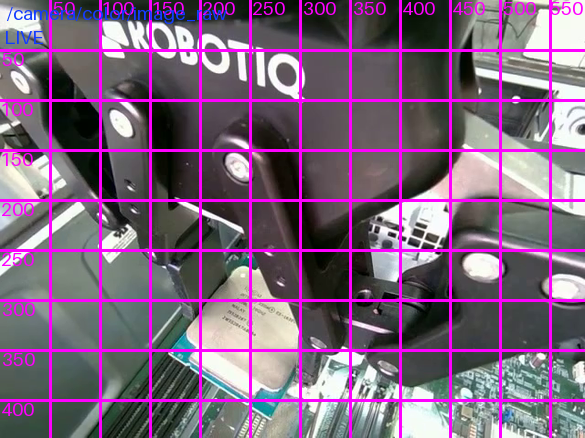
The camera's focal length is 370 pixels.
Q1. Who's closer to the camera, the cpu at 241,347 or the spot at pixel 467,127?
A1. spot at pixel 467,127

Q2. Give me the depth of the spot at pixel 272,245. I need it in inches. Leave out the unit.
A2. 2.9

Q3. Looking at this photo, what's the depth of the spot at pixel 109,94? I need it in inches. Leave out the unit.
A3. 2.6

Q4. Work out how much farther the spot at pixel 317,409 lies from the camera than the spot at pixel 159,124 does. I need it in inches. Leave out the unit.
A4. 6.6

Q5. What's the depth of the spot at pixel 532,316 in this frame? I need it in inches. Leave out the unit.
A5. 2.4

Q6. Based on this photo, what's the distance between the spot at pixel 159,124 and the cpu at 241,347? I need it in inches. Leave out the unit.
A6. 3.4

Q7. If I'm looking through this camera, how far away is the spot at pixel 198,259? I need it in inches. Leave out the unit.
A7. 5.0

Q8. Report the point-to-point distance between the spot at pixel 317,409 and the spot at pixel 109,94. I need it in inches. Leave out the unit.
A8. 9.1

